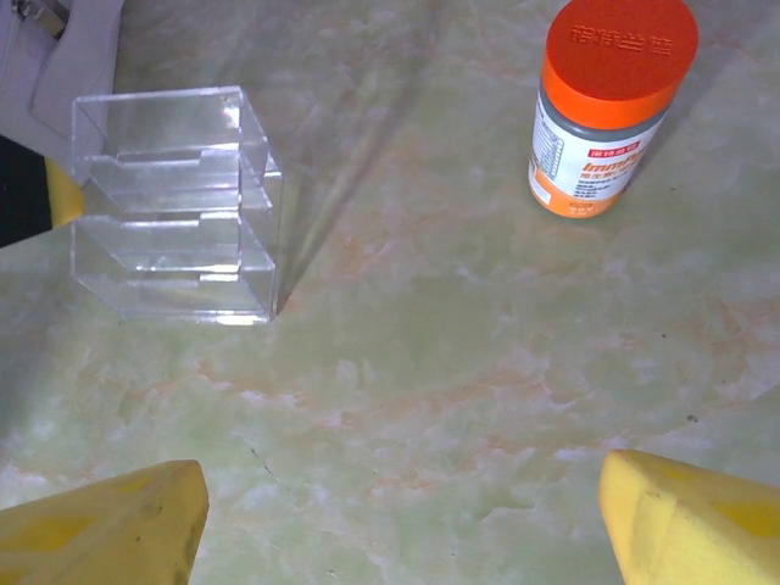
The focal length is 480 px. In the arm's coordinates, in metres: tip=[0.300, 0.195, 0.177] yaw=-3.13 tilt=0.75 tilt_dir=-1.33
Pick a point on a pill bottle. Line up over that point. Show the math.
Pill bottle: at (618, 55)
Going straight down, the gripper lands at: (470, 452)
Gap right in the image ≈ 0.073 m
Gap up in the image ≈ 0.137 m
Image right, in the arm's axes = (cos(yaw), sin(yaw)) = (cos(-3.13), sin(-3.13)) = (-1.000, -0.012)
Image up, in the arm's axes = (-sin(yaw), cos(yaw)) = (0.012, -1.000)
Move = gap right * image right + gap up * image up = 0.073 * (-1.000, -0.012) + 0.137 * (0.012, -1.000) = (-0.071, -0.138) m
New position = tip + move = (0.300, 0.195) + (-0.071, -0.138) = (0.229, 0.057) m
Length of the move = sqrt((-0.071)^2 + (-0.138)^2) = 0.155 m
Lined up before moving (within 0.02 m)? 0.155 >= 0.02, so no
